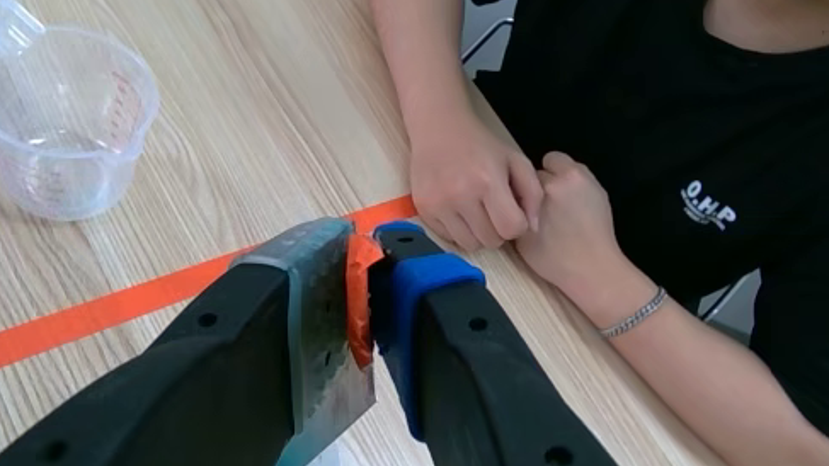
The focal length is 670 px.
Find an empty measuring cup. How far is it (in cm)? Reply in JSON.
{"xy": [55, 116], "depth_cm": 42.4}
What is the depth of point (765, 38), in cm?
51.2
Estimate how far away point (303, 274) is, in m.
0.11
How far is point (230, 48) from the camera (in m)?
0.54
